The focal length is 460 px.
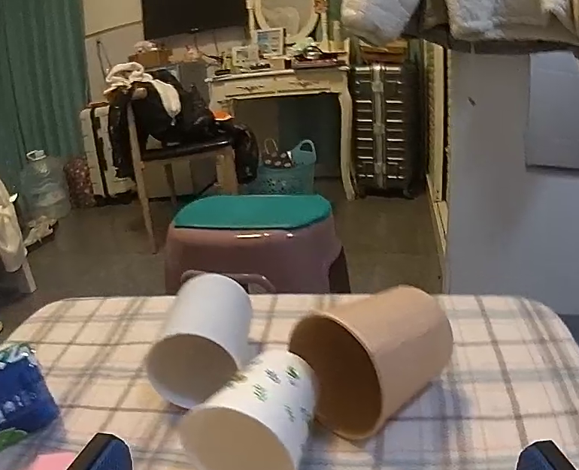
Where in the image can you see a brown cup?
(371,358)

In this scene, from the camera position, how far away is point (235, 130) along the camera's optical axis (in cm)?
189.6

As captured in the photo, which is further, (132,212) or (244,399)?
(132,212)

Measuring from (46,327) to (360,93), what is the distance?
81.40 inches

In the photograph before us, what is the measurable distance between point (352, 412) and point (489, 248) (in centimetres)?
107.6

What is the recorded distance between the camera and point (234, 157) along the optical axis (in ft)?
6.165

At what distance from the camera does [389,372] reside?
0.254 m

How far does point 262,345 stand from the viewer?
396 mm

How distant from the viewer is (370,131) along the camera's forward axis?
7.572ft

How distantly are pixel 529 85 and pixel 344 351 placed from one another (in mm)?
1044

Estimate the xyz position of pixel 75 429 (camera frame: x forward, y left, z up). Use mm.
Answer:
(314, 172, -146)

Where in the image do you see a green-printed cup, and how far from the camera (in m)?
(252, 433), 0.228 m

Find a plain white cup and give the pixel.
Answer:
(201,350)

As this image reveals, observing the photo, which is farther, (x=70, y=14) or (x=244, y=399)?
(x=70, y=14)

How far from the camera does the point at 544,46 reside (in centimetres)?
93.3

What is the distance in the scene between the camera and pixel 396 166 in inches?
92.98

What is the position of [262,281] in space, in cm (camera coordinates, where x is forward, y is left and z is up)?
(80.5, 4.8, -8.0)

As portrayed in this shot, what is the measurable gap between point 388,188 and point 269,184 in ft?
2.444

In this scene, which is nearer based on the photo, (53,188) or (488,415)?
(488,415)

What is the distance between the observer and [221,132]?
6.312 feet
